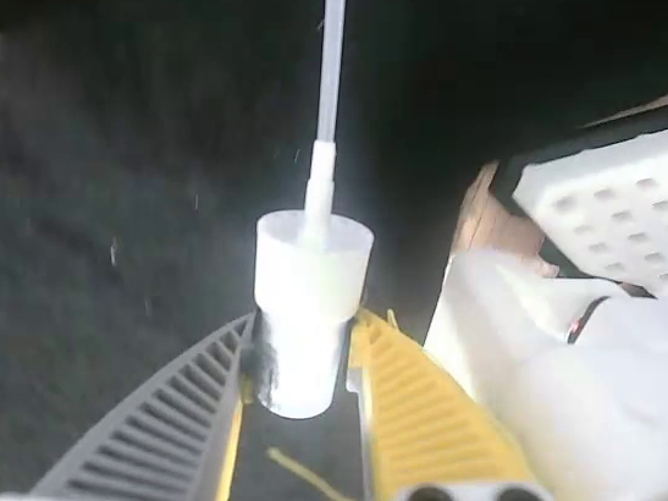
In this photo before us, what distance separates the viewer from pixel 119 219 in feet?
0.583

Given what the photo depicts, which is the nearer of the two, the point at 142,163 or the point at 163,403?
the point at 163,403

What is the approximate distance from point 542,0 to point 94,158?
137 millimetres

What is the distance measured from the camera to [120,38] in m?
0.155

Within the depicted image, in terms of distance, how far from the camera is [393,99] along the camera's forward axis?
163 mm

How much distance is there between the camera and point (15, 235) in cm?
18.3

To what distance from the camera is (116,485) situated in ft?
0.268

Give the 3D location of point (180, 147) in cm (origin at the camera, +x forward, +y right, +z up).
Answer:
(16.8, -4.7, 3.1)

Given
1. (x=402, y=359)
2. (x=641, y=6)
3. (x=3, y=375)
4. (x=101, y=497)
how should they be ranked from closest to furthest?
(x=101, y=497) < (x=402, y=359) < (x=641, y=6) < (x=3, y=375)

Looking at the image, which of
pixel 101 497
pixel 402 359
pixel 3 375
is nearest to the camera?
pixel 101 497

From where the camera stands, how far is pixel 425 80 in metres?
0.160

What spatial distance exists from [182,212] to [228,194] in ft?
0.054

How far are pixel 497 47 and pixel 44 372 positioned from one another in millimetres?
189

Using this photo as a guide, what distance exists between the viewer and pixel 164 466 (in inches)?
3.43

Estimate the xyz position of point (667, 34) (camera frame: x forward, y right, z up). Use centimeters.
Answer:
(15.4, 9.1, 5.9)

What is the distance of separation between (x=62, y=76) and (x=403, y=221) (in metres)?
0.111

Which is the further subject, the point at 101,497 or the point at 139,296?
the point at 139,296

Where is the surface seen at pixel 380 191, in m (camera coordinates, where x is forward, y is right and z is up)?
(0.176, 0.015, 0.019)

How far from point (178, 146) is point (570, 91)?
0.381ft

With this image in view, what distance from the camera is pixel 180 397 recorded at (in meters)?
0.100

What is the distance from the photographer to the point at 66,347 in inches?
7.83

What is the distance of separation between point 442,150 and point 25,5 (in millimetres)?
125

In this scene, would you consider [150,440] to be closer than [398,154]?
Yes
